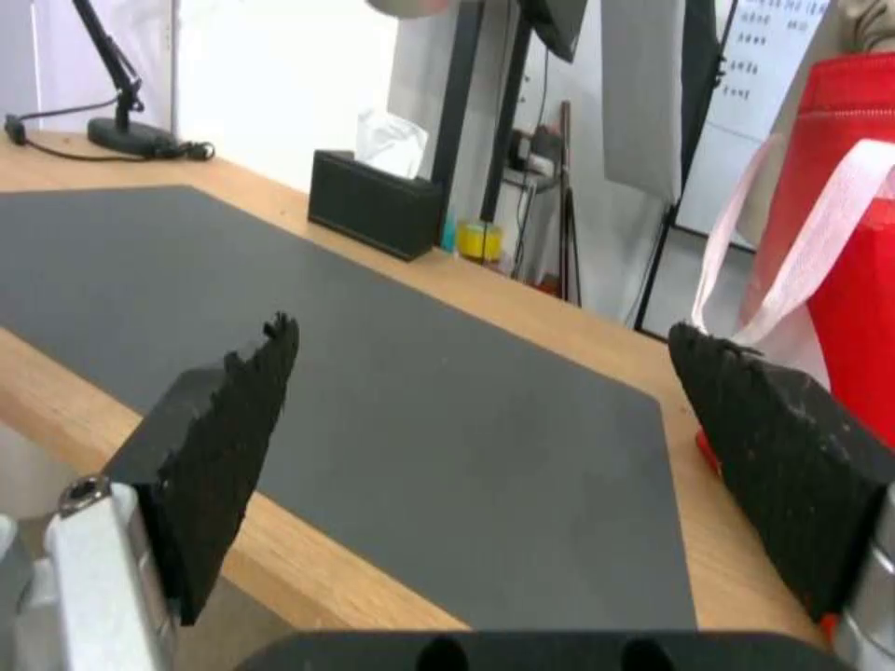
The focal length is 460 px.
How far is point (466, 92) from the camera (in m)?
0.981
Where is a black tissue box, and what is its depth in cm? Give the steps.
Location: (387, 211)
Edges: (311, 181), (439, 229)
Size in the image = √((439 - 311)² + (229 - 181)²) = 137 px
Actual size ≈ 23.9 cm
Depth = focal length × actual size / size in the image = 460 × 23.9 / 137 = 80.2 cm
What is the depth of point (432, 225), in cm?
85.6
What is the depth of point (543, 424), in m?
0.459
